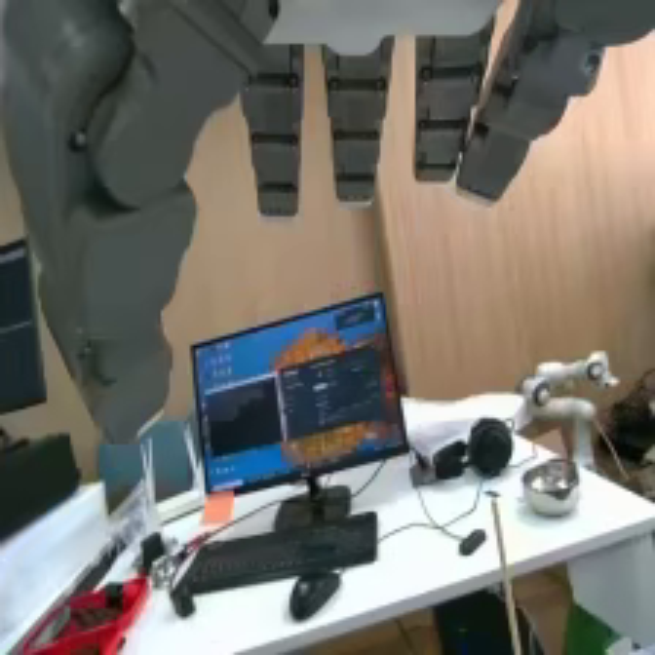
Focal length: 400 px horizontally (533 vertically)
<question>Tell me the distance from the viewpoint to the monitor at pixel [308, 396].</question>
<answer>1053 millimetres</answer>
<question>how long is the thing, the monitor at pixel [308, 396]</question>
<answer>527 millimetres</answer>
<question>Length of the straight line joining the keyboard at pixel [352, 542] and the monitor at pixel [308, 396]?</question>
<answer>312 millimetres</answer>
